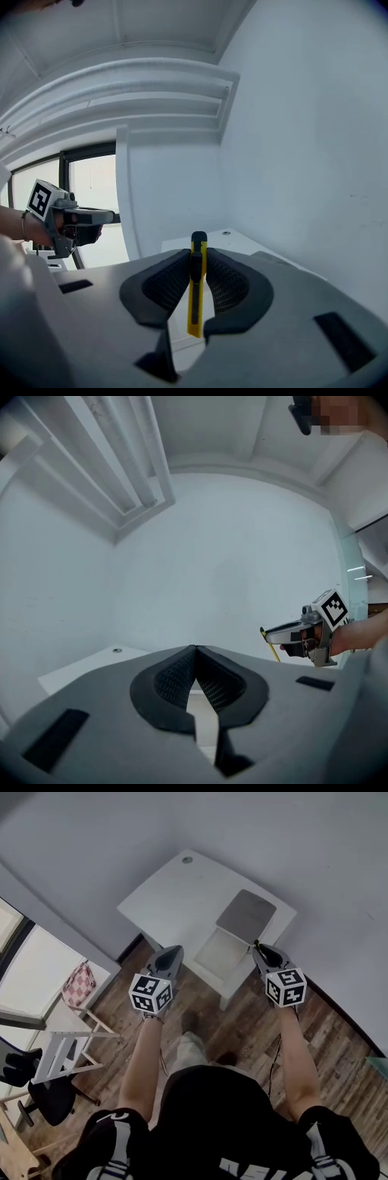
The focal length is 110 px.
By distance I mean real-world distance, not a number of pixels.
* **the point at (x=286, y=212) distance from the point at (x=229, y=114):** 36.7 inches
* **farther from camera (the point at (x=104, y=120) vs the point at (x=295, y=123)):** the point at (x=104, y=120)
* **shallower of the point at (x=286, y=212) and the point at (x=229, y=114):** the point at (x=286, y=212)
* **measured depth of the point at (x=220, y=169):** 45.7 inches
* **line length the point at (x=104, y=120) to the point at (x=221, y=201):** 58.6 inches
